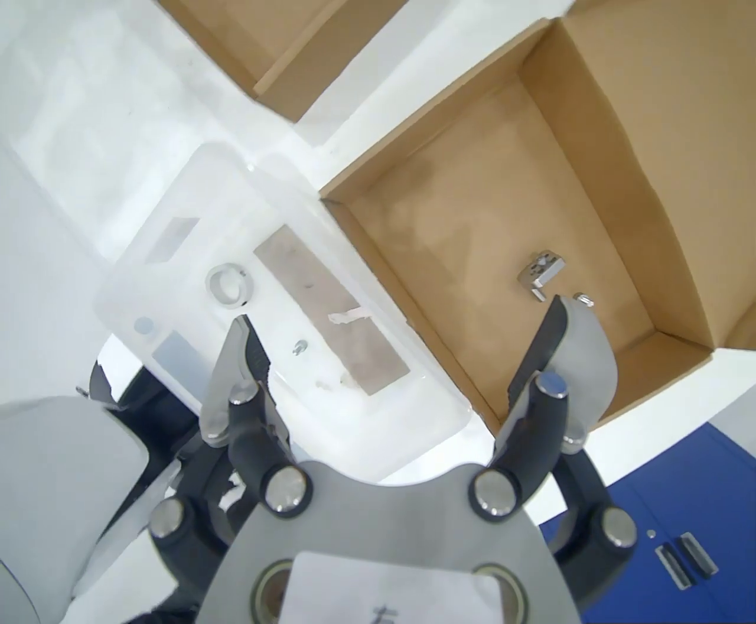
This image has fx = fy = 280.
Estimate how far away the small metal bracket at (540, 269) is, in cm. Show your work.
Physical span ≈ 4.3 cm
Edges: (529, 291), (551, 252)
Span in the image = √((551 − 529)² + (291 − 252)²) = 45 px
Depth = focal length × physical span / span in the image = 280 × 4.3 / 45 = 26.8 cm
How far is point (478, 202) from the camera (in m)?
0.28
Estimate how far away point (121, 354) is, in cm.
79.0
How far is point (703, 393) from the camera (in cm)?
31.9
